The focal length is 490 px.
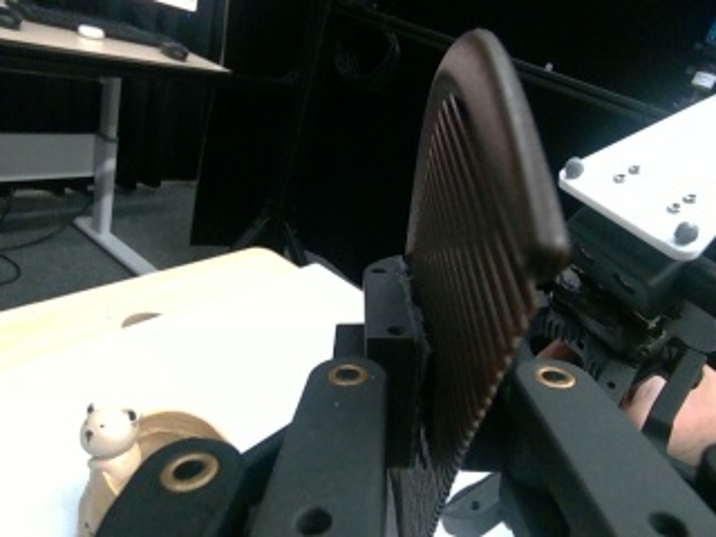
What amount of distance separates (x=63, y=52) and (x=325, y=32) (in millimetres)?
708

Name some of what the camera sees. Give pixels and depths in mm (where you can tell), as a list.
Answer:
- white three-cornered plate [665, 168]: 169 mm
- hairbrush [479, 240]

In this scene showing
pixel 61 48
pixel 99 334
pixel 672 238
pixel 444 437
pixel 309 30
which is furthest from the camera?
pixel 309 30

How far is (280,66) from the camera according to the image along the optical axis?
4.955 feet

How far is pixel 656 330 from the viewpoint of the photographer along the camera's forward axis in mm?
179

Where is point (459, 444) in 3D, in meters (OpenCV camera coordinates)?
(0.015, 0.026, 0.070)

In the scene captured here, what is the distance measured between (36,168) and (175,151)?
0.783 meters

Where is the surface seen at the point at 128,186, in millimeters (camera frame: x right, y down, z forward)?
(-1012, -362, 2171)

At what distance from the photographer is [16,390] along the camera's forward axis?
368mm

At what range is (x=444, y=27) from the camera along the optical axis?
1330mm

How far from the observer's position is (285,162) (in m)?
1.574

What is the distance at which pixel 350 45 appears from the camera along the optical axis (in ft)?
4.890

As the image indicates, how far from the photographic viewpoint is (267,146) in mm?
1586

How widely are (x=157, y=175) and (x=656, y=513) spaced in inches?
95.14

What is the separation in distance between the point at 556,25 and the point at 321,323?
41.58 inches

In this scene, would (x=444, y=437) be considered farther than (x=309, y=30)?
No

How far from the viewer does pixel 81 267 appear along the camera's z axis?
161.6 cm

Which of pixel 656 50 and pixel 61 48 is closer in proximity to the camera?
pixel 61 48
